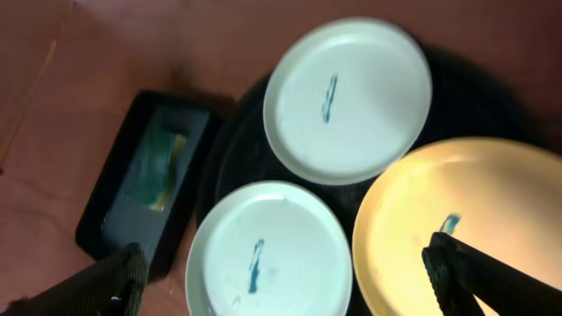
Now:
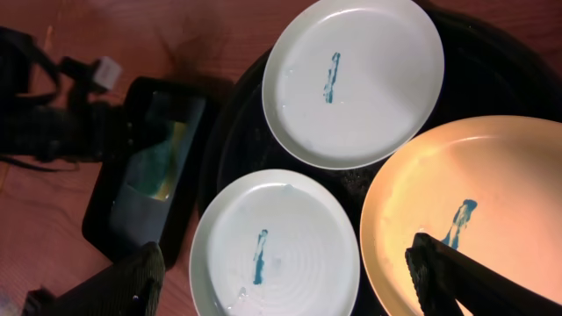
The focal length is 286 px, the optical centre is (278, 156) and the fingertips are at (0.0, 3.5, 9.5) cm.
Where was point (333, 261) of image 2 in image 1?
[327, 272]
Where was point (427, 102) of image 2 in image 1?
[416, 123]
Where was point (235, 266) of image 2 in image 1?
[231, 275]
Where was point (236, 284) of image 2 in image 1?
[231, 293]
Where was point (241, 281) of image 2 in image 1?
[236, 289]
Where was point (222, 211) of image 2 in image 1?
[220, 221]
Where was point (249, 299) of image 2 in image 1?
[243, 308]
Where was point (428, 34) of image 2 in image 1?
[417, 63]
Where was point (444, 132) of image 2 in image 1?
[432, 150]
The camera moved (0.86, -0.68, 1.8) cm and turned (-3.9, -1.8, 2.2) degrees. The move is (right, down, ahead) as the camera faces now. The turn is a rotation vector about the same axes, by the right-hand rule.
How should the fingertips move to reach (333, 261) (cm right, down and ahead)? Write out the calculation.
In image 1: (327, 272)
Lens distortion: small
Without the rotation = (327, 272) rotated by (3.9, 1.8, -2.2) degrees = (339, 248)
Parallax in y = 248 - 261 = -13 px
Pixels from centre = 248 - 156 = 92 px
Depth = (focal length * move down - pixels from centre * move ahead) / parallax = (286 * (-0.68) - 92 * 1.8) / (-13) = (-194.48 - 165.6) / (-13) = -360.08 / (-13) = 27.7 cm
Right of the camera = (x - centre x) * depth / focal length = (333 - 278) * 27.7 / 286 = 5.3 cm
Down from the camera = (y - centre y) * depth / focal length = (261 - 156) * 27.7 / 286 = 10.2 cm
From the fingertips = (right, down, depth) - fingertips = (5.3, 10.2, 27.7) - (0.0, 3.5, 9.5) = (5.3, 6.7, 18.2) cm
Is that point where the fingertips would close? no
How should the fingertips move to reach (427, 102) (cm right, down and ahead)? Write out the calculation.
In image 1: (416, 123)
Lens distortion: small
Without the rotation = (416, 123) rotated by (3.9, 1.8, -2.2) degrees = (427, 97)
Parallax in y = 97 - 102 = -5 px, too small to triangulate
Depth: about 25.2 cm
Right of the camera: about 13.2 cm
Down from the camera: about -4.9 cm
From the fingertips = (right, down, depth) - fingertips = (13.2, -4.9, 25.2) - (0.0, 3.5, 9.5) = (13.2, -8.4, 15.7) cm
Is that point where the fingertips would close? no
